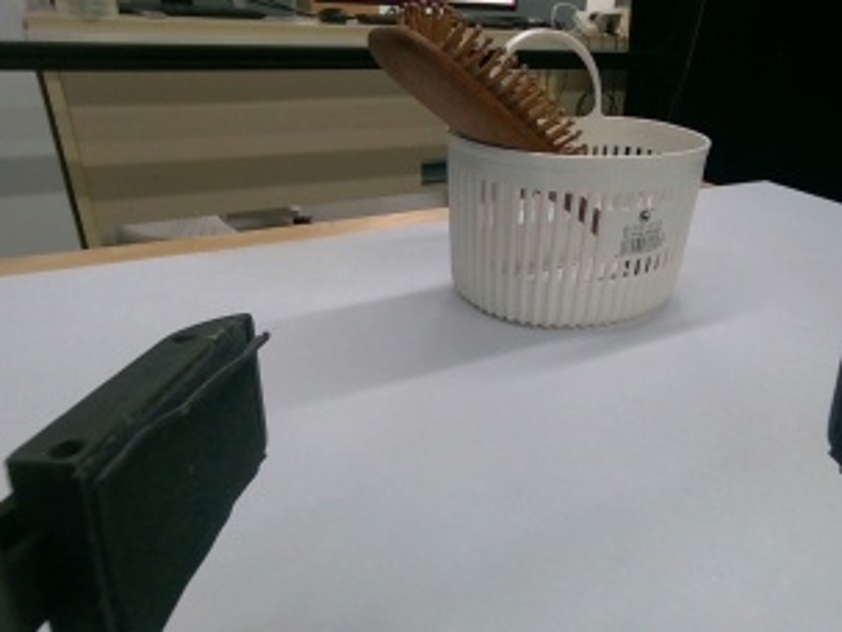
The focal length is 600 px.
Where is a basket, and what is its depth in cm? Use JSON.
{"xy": [571, 223], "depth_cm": 31.4}
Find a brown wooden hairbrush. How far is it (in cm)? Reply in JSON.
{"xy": [463, 76], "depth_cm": 27.5}
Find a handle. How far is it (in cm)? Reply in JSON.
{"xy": [558, 37], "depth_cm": 37.6}
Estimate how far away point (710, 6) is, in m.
1.395
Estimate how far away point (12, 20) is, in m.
1.075
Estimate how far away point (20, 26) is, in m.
1.083
